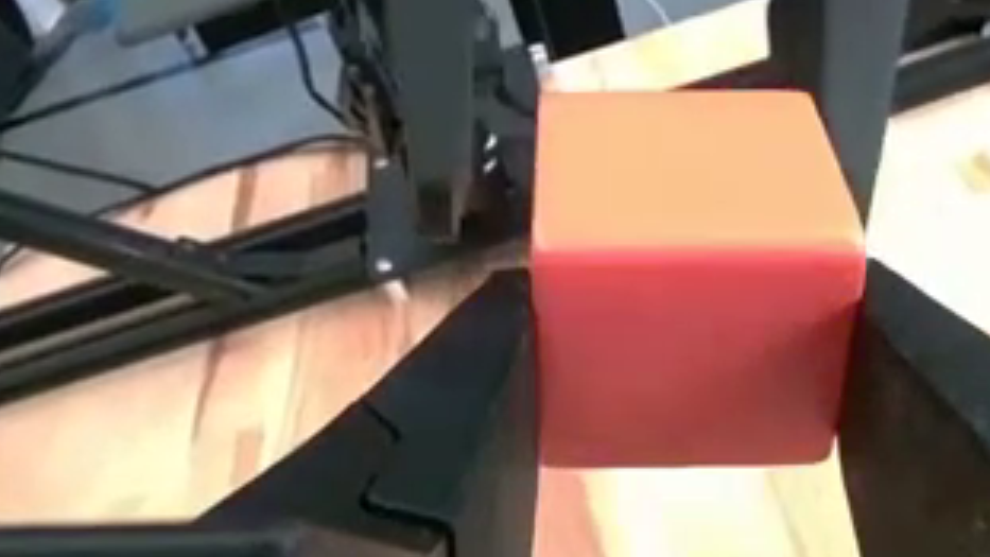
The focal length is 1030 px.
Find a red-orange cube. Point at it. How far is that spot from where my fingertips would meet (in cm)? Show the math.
Where the fingertips would meet: pixel (679, 309), depth ≈ 10.9 cm
Red-orange cube: pixel (698, 230), depth ≈ 9.3 cm
Forward = object depth - fingertip depth = 9.3 - 10.9 = -1.6 cm
Right of the fingertips ≈ 0.0 cm
Down from the fingertips ≈ -1.0 cm
Total distance = sqrt(forward^2 + right^2 + down^2) = sqrt((-1.6)^2 + 0.0^2 + (-1.0)^2) = 1.9 cm
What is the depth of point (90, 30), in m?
3.406
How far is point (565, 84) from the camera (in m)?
0.748
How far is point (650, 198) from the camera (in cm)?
9.8
